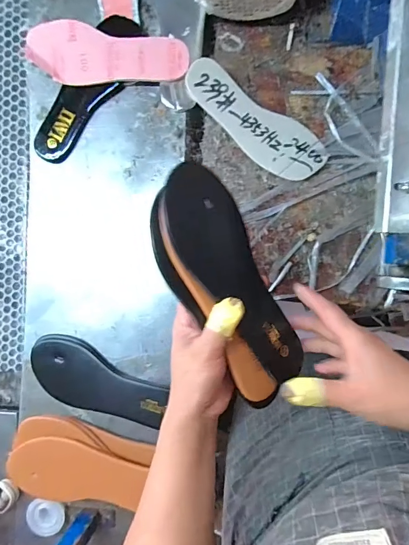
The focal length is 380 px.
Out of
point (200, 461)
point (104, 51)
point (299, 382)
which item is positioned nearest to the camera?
point (299, 382)

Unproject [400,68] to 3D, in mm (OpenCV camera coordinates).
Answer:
(159, -165, 307)

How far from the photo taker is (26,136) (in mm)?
603

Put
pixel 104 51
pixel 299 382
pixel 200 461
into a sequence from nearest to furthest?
pixel 299 382 → pixel 200 461 → pixel 104 51

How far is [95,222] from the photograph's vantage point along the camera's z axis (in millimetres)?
581

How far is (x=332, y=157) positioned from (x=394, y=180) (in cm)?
25.3

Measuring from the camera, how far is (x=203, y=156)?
57.4 centimetres

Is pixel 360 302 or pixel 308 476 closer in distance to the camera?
pixel 308 476

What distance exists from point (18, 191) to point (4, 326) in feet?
0.714

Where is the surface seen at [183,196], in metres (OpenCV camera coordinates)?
(-0.019, -0.069, 0.342)

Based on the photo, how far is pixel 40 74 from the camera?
57.7 centimetres

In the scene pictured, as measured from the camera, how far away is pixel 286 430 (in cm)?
45.1

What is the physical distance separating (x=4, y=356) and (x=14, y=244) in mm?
180

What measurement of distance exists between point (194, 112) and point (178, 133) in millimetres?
46

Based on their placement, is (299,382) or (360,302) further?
(360,302)

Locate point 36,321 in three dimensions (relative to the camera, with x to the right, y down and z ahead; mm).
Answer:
(-256, 74, 577)

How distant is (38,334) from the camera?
22.63 inches

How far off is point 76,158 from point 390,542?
1.877 feet

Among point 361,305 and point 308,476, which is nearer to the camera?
point 308,476

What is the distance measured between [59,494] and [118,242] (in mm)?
374

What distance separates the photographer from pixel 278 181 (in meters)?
0.551

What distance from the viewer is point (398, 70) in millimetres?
309

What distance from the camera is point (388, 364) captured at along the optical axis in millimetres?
308
